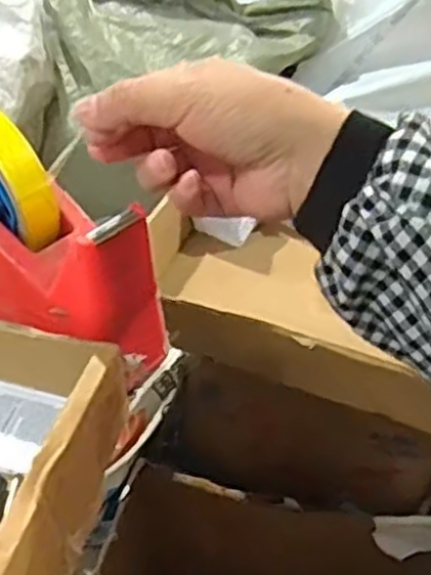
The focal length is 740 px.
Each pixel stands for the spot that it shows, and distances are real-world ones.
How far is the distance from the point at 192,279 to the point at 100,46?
2.154 feet

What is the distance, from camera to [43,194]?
41.0cm

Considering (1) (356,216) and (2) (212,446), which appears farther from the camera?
(2) (212,446)

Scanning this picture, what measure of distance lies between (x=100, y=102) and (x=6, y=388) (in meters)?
0.17

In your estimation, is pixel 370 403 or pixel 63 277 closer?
pixel 63 277

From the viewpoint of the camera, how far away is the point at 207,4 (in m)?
1.30

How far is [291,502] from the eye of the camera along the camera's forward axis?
0.83 m

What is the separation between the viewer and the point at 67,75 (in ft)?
4.21

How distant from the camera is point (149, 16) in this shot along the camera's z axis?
130.3 centimetres

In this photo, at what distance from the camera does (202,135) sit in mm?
338

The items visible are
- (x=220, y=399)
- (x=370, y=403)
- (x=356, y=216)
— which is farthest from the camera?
(x=220, y=399)

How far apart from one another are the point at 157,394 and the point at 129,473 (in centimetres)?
9.6

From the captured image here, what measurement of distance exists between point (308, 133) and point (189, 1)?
1.07 meters

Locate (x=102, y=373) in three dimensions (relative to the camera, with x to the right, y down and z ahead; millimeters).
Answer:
(-55, 43, 366)

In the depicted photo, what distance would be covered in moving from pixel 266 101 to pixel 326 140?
3.2 cm

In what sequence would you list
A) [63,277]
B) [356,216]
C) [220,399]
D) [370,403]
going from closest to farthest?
1. [356,216]
2. [63,277]
3. [370,403]
4. [220,399]

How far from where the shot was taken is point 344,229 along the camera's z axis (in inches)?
12.28

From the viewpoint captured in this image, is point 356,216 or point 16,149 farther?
point 16,149

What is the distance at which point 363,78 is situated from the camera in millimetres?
1321

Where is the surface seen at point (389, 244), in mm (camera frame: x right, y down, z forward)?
(68, -17, 292)

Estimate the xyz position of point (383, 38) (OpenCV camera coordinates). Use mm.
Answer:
(282, -412, 1287)

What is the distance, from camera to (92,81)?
4.041 ft

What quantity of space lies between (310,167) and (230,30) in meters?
1.03
